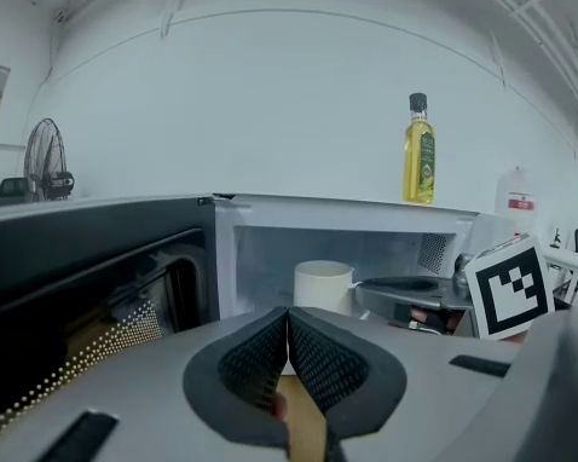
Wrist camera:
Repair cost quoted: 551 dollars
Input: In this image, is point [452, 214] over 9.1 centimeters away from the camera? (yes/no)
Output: yes
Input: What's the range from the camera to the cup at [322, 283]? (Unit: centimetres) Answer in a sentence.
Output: It's 21.1 centimeters away.
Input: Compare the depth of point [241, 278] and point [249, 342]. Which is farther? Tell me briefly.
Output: Point [241, 278].
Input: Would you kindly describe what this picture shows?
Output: A dark two-jawed gripper points toward an open microwave with a pale mug in front of it, while a bottle of yellow liquid stands on top and a fan is visible in the background on the left.
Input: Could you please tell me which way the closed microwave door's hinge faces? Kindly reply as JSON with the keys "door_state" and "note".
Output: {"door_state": "open", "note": "The microwave door is not closed; it is swung open on the left side."}
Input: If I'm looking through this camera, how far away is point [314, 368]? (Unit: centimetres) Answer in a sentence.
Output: It's about 8.3 centimeters away.
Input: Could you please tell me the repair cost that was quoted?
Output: The quoted repair cost is 551 dollars.
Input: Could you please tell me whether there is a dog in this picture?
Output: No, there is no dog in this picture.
